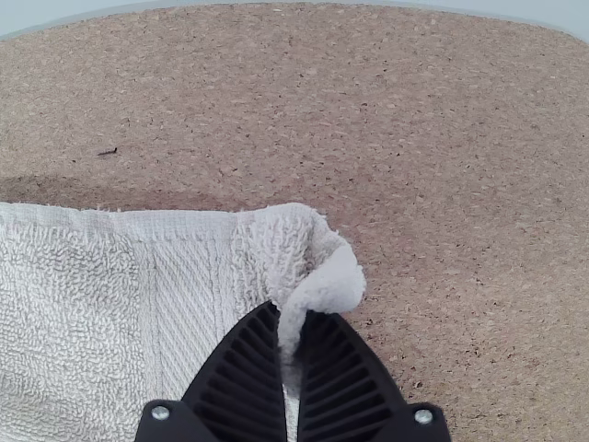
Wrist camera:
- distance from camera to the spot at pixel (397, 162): 0.13 m.
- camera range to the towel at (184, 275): 0.13 m.
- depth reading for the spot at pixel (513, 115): 0.13 m.
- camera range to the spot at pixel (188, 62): 0.13 m.
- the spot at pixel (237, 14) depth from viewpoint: 0.14 m.
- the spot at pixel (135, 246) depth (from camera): 0.13 m.
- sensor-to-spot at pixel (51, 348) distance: 0.13 m.
